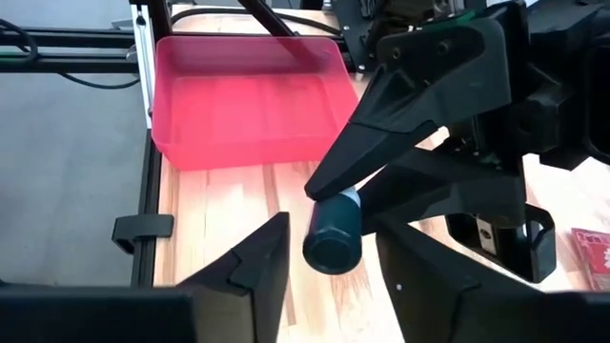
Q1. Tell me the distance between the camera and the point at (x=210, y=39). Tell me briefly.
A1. 44.1 centimeters, roughly.

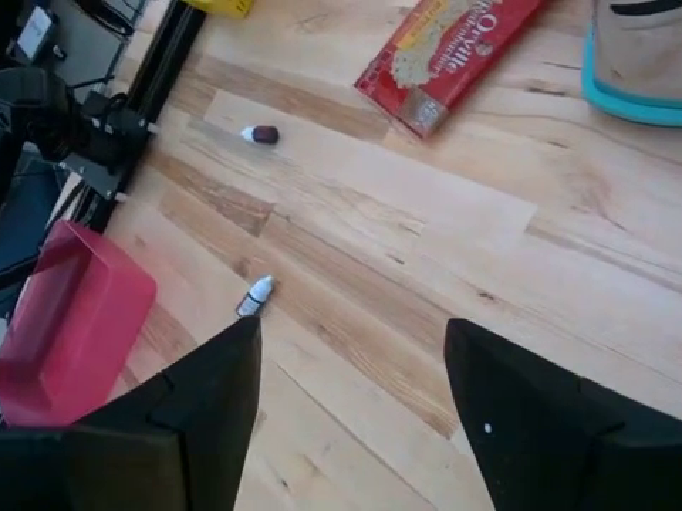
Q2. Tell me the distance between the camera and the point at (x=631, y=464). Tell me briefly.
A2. 5.5 centimeters, roughly.

